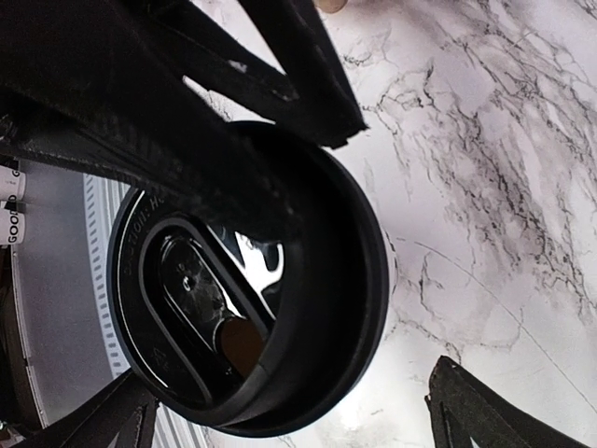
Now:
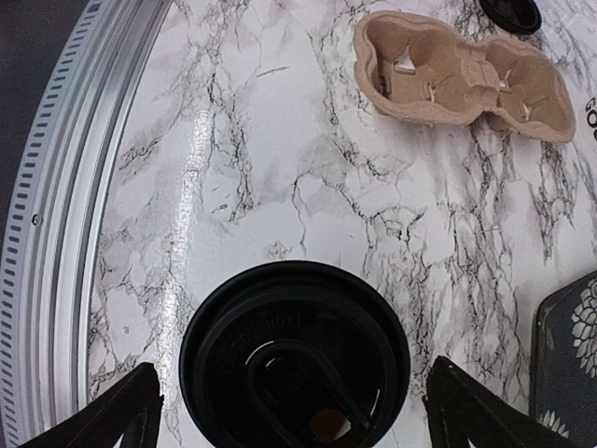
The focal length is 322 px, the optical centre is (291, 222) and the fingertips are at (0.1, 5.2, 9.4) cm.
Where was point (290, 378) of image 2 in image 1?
[182, 269]
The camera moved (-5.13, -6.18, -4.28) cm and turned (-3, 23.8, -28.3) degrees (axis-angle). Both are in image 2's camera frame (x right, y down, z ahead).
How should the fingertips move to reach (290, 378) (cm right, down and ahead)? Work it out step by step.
Same point in image 1: (182, 269)
Lens distortion: large, but it mostly cancels out here
Corrected for the turn = (182, 269) rotated by (3, -23.8, 28.3) degrees = (-6, 151)
Parallax in x = -6 − 290 = -296 px
Pixels from centre = -6 − 291 = -297 px
Depth = (focal length × move right − pixels from centre × move ahead) ÷ parallax = (322 × (-5.13) − (-297) × (-4.28)) ÷ (-296) = (-1651.86 − 1271.16) ÷ (-296) = -2923.02 ÷ (-296) = 9.9 cm
Right of the camera ≈ 0.0 cm
Down from the camera ≈ 5.2 cm
From the fingertips = (right, down, depth) − fingertips = (0.0, 5.2, 9.9) − (0.1, 5.2, 9.4) = (-0.1, 0.0, 0.5) cm
Between the fingers? yes
